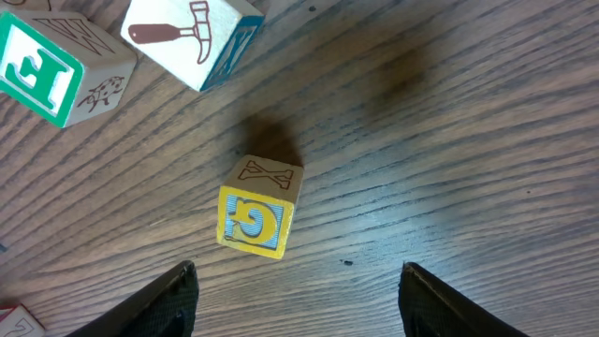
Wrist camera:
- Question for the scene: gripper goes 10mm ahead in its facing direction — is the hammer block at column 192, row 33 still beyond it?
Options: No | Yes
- Yes
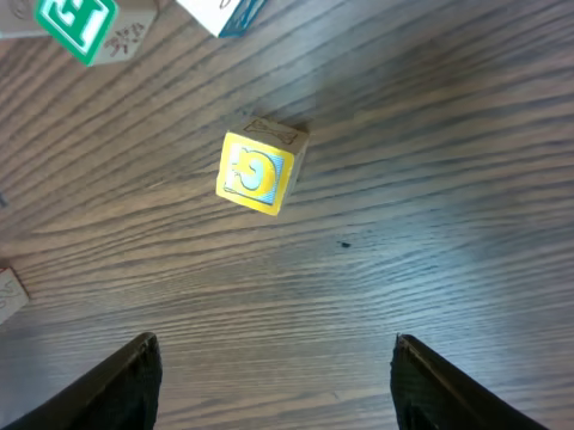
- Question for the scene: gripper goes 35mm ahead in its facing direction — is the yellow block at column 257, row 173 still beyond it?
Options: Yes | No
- Yes
